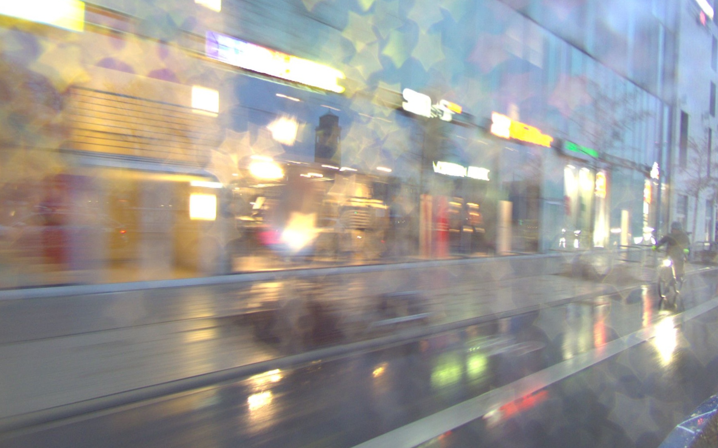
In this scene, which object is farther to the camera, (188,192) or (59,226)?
(188,192)

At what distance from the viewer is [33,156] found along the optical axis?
6.69m

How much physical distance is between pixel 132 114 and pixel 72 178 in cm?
147

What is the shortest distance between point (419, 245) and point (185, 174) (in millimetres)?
11850

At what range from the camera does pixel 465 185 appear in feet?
44.5

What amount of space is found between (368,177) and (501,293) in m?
28.8

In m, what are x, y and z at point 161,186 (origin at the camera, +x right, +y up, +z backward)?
(-3.80, 0.69, -7.92)

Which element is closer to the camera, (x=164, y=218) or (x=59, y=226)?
(x=59, y=226)

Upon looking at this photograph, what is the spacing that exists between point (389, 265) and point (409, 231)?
19.5m

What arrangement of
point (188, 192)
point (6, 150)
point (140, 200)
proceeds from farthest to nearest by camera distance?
point (188, 192), point (140, 200), point (6, 150)

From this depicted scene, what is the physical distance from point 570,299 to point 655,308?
4.75ft

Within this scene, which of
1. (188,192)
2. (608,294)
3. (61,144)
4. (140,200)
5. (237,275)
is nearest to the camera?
(61,144)

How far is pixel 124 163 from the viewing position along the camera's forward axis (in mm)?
7522

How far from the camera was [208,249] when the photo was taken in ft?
27.8

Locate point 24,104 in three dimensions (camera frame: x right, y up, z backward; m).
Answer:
(-5.40, 1.86, -6.65)

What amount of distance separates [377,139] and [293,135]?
256 centimetres

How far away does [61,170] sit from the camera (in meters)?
6.93

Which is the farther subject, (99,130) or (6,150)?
(99,130)

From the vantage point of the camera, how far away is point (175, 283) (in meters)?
8.10

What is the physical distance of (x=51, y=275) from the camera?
692 cm

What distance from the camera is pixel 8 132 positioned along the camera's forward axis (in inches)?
254

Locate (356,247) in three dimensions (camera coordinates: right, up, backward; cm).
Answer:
(-9, -100, -1775)

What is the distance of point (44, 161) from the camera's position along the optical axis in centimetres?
682
